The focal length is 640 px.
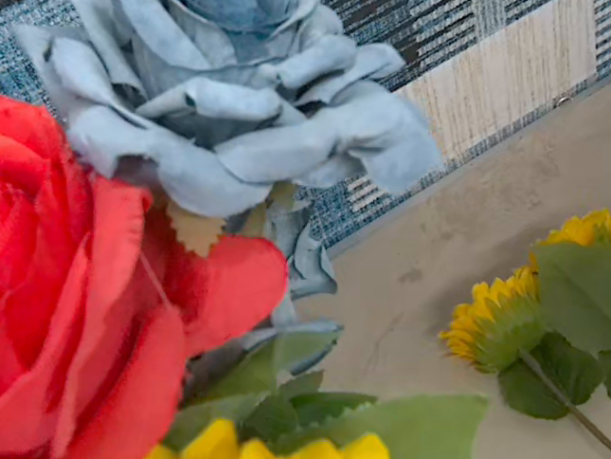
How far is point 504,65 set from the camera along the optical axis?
695mm

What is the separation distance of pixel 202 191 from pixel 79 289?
0.085 ft

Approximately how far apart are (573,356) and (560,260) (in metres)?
0.068

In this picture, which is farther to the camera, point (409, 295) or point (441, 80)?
point (441, 80)

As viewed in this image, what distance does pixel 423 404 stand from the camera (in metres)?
0.127

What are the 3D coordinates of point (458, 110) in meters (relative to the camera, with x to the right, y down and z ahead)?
(0.159, -0.120, 0.688)

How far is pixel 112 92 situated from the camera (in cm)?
11.3

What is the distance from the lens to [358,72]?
12.6 cm

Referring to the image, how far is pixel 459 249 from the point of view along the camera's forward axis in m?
0.622

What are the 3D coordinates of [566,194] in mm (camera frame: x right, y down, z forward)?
(244, -33, 635)

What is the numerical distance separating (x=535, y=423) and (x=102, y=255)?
459 mm

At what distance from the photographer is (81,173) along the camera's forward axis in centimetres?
10.7

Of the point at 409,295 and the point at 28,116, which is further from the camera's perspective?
the point at 409,295

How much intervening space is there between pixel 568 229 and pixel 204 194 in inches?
18.81

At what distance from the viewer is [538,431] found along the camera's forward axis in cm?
48.8

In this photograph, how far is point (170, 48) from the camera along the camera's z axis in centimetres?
11.9

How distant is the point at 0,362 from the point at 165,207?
3.7 centimetres

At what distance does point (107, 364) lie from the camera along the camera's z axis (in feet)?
0.313

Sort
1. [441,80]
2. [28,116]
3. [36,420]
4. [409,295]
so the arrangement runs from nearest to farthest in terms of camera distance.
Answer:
[36,420], [28,116], [409,295], [441,80]

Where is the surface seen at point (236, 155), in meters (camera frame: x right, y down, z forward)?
(-0.013, -0.012, 0.110)

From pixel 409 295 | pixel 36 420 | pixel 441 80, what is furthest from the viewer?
pixel 441 80

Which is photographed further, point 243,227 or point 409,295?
point 409,295
